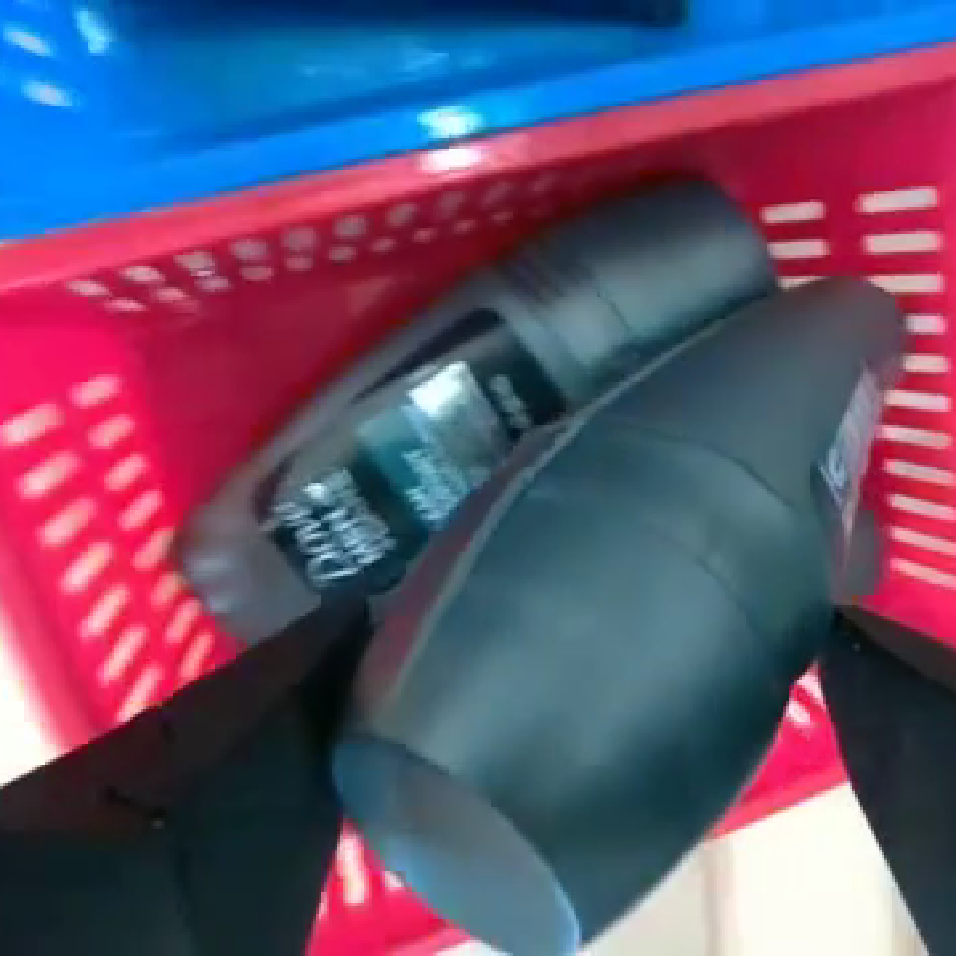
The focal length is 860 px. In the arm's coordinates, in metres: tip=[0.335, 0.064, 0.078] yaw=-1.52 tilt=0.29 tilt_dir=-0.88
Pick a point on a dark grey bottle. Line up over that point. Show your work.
Dark grey bottle: pixel (593, 662)
Going straight down, the gripper lands at: (599, 636)
Error right in the picture: about -0.010 m
Error up in the picture: about 0.008 m, ignoring height (the point only appears below the landing spot because of the viewpoint)
Picture right, in the arm's axes = (cos(yaw), sin(yaw)) = (cos(-1.52), sin(-1.52)) = (0.051, -0.999)
Picture up, in the arm's axes = (-sin(yaw), cos(yaw)) = (0.999, 0.051)
Move = error right * picture right + error up * picture up = -0.010 * (0.051, -0.999) + 0.008 * (0.999, 0.051) = (0.007, 0.010) m
Goal = tip + move = (0.335, 0.064) + (0.007, 0.010) = (0.342, 0.074) m
Distance to move = sqrt(0.007^2 + 0.010^2) = 0.012 m
Lined up to begin with (within 0.02 m)? 0.012 < 0.02, so yes
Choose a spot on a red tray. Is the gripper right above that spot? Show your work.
Red tray: pixel (35, 505)
Going straight down, the gripper lands at: (599, 636)
Error right in the picture: about -0.071 m
Error up in the picture: about 0.016 m
Picture right, in the arm's axes = (cos(yaw), sin(yaw)) = (cos(-1.52), sin(-1.52)) = (0.051, -0.999)
Picture up, in the arm's axes = (-sin(yaw), cos(yaw)) = (0.999, 0.051)
Move = error right * picture right + error up * picture up = -0.071 * (0.051, -0.999) + 0.016 * (0.999, 0.051) = (0.012, 0.072) m
Goal = tip + move = (0.335, 0.064) + (0.012, 0.072) = (0.347, 0.136) m
Distance to move = sqrt(0.012^2 + 0.072^2) = 0.073 m
Lined up (within 0.02 m)? 0.073 >= 0.02, so no
